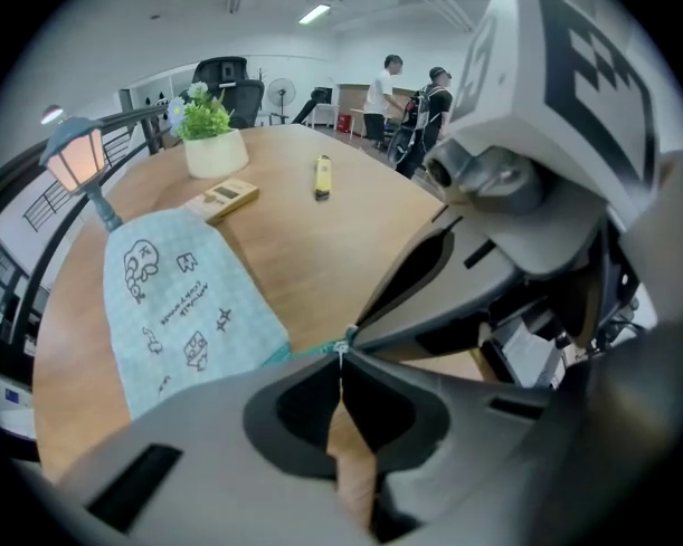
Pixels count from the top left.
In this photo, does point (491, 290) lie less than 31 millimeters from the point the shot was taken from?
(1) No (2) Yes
(1)
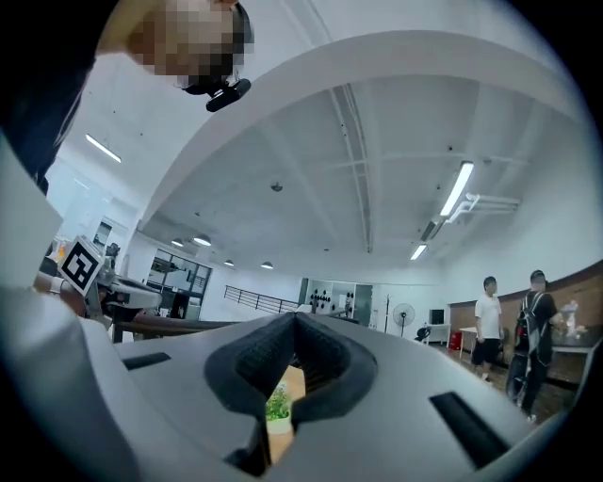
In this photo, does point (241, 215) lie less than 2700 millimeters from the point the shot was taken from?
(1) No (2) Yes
(1)
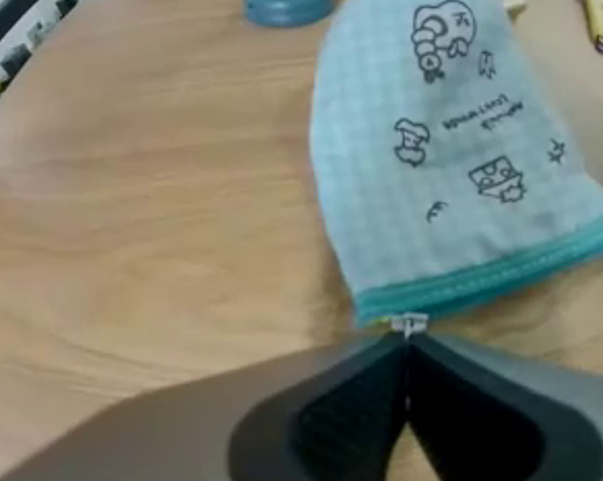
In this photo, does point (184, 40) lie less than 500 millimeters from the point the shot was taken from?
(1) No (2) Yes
(2)
